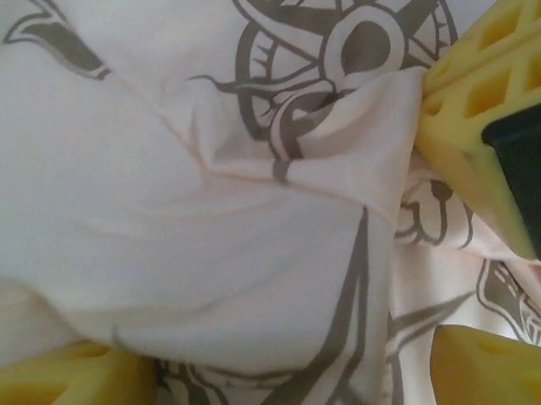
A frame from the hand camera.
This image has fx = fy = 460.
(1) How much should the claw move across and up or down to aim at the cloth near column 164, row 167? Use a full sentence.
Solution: The planar move that aligns the end effector with the cloth is 1.0 in to the left and 1.3 in up.
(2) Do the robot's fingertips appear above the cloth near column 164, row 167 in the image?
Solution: No.
